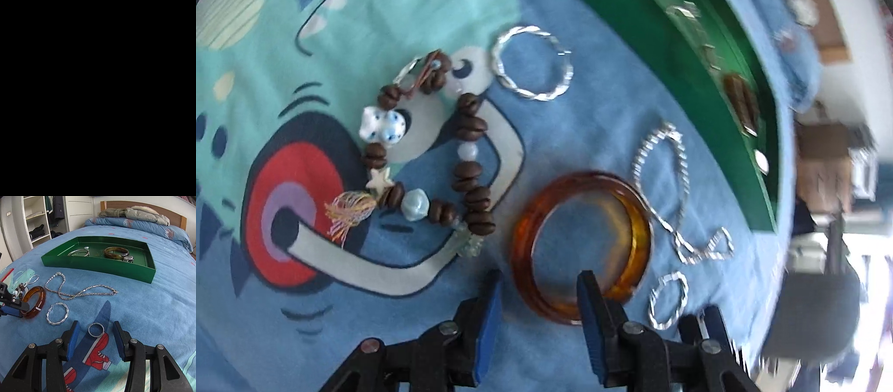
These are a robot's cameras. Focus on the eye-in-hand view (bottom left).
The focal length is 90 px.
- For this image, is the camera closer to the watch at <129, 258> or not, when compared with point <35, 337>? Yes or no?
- no
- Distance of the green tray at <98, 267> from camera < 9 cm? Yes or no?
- no
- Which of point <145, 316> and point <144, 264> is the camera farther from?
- point <144, 264>
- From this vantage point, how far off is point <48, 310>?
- 14.0 cm
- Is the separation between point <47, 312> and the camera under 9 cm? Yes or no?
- no
